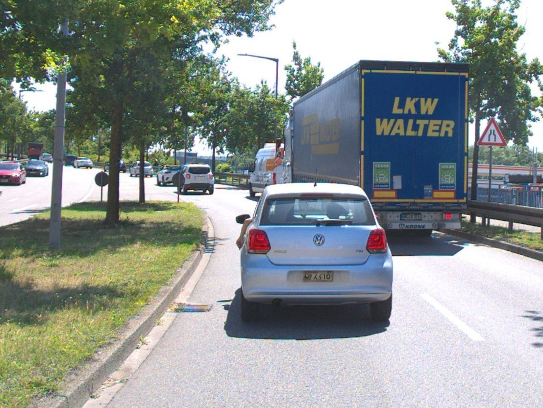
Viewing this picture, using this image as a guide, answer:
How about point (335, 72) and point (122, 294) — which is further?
point (335, 72)

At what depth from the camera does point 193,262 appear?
43.1 ft

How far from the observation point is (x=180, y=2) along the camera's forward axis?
1053 cm

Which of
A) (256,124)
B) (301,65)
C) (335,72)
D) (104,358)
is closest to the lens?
(104,358)

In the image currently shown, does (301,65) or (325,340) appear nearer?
(325,340)

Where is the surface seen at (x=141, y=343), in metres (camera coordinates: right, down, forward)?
(-1.20, 1.22, 7.47)

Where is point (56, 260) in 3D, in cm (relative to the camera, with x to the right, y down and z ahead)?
(-360, 90, 1362)

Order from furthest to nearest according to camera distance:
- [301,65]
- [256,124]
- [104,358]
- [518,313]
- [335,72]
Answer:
[256,124] > [301,65] > [335,72] > [518,313] > [104,358]

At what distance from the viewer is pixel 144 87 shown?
20946 millimetres

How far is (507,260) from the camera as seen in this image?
14645 mm

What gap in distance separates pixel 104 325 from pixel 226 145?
60.4 meters

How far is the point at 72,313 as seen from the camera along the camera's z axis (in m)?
7.62

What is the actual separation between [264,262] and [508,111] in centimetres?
1496

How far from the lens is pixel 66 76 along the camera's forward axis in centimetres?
1533

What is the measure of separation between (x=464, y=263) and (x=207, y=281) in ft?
16.6

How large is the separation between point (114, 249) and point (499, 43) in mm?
11996

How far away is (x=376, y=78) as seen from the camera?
17.6m

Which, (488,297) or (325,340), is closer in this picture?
(325,340)

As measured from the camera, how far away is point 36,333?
22.8ft

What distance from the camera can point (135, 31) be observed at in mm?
10701

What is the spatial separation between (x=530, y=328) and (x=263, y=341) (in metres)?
2.85

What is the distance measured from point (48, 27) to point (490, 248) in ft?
36.5

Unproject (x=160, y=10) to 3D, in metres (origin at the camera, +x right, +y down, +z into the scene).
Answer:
(-1.47, -2.44, 10.56)
